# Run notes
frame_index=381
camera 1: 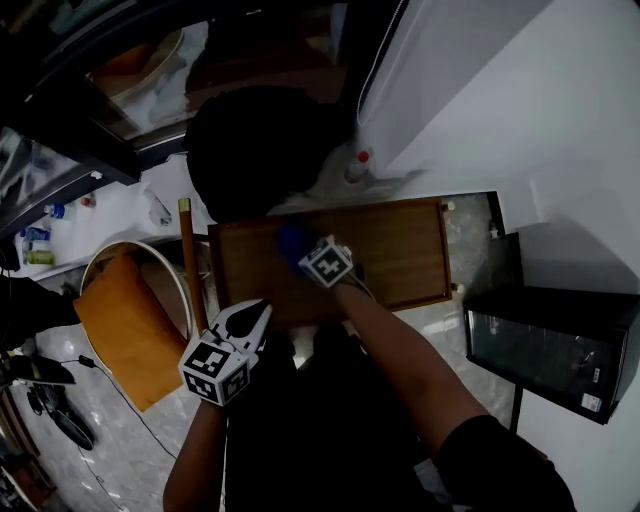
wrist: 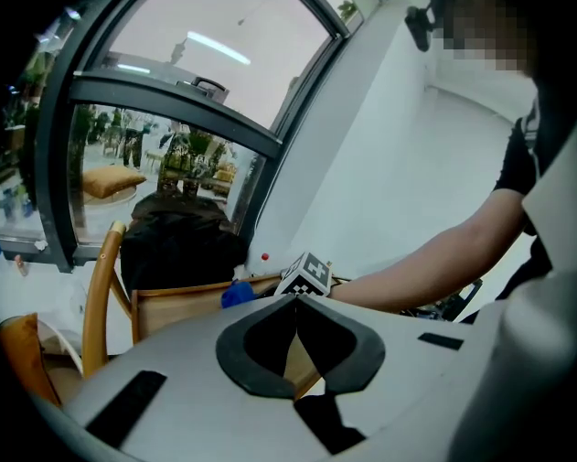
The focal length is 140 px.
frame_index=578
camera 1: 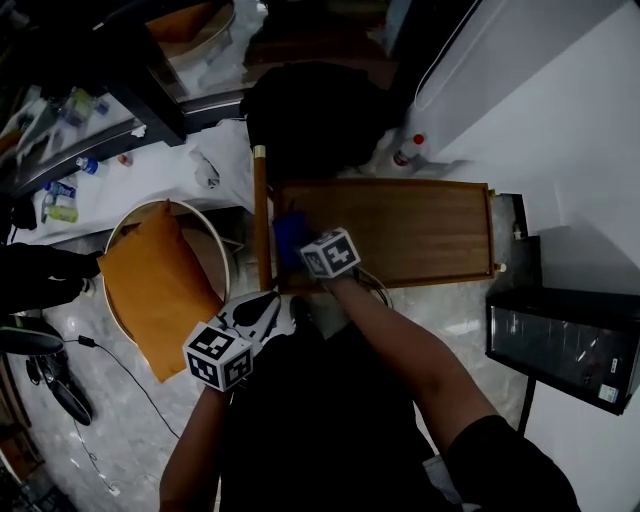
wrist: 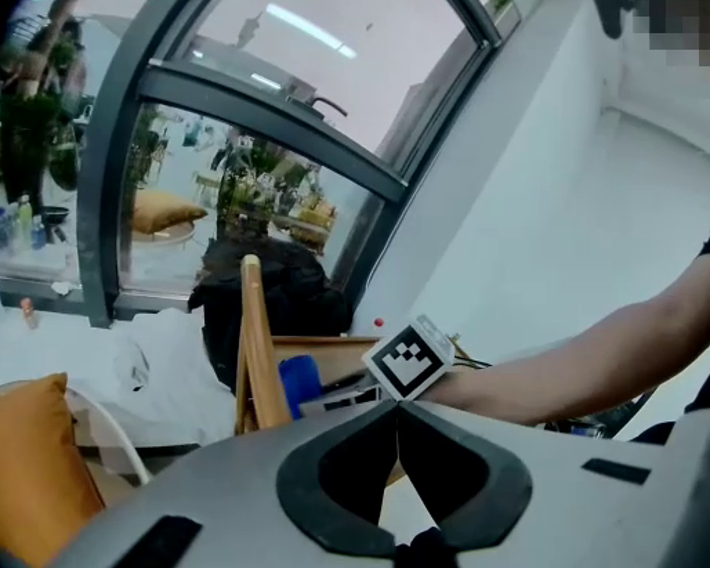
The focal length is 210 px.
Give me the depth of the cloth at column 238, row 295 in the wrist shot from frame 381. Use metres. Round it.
Close to 0.27 metres.
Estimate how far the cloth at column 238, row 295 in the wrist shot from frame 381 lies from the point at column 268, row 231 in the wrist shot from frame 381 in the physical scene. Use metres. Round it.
They're about 0.41 metres apart.
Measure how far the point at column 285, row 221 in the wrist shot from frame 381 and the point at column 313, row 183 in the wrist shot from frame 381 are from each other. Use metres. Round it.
roughly 0.19 metres
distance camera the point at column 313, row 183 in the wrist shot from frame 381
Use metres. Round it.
0.49 metres, roughly.
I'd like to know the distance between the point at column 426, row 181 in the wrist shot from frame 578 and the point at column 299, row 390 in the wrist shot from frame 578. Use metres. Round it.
Somewhere around 0.75 metres.
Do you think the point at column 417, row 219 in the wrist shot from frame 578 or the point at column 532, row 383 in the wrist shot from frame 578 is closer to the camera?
The nearer one is the point at column 532, row 383 in the wrist shot from frame 578.
